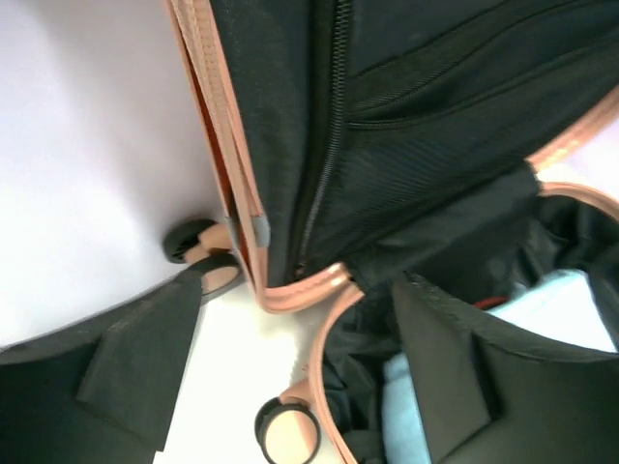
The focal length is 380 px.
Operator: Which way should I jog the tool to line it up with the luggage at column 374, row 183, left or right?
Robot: right
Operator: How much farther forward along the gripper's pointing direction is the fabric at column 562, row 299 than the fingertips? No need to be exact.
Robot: 8 centimetres
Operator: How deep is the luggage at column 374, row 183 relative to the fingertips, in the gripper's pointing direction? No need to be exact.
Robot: 11 centimetres
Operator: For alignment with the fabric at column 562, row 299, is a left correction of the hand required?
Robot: nope
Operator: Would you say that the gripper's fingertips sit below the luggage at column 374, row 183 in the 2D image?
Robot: yep
